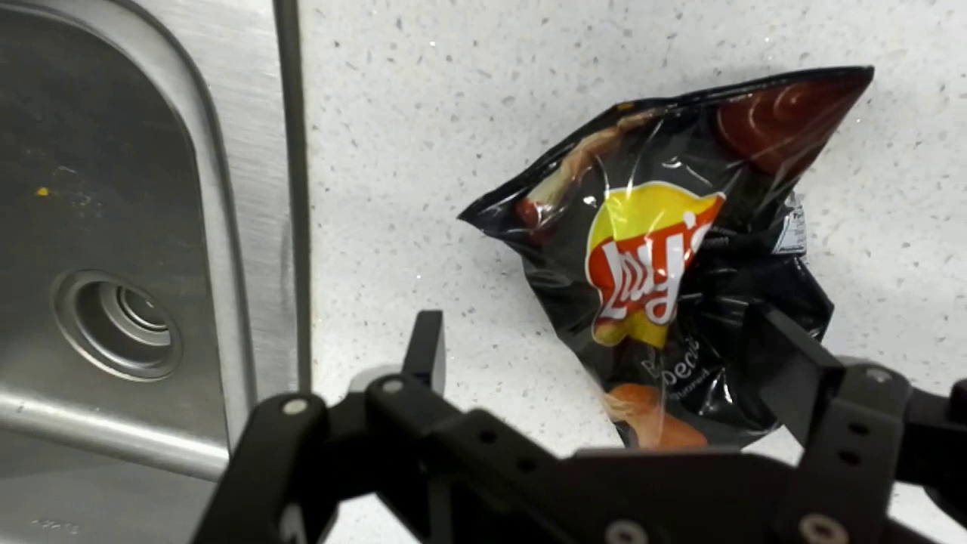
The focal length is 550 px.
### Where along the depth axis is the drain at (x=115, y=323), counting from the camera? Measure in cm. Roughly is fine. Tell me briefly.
49 cm.

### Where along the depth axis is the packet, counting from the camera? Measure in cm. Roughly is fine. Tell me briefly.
16 cm.

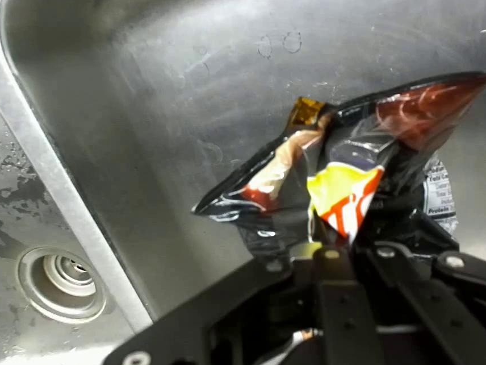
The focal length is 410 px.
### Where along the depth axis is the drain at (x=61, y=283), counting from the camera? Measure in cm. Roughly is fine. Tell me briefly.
54 cm.

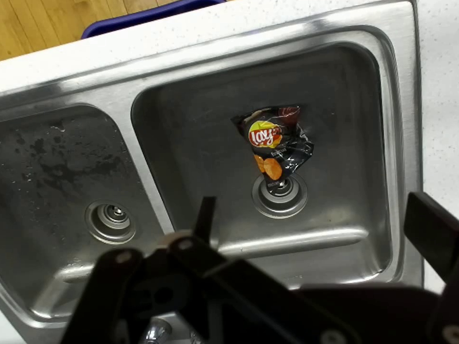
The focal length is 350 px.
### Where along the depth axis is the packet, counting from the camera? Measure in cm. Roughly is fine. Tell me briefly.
61 cm.

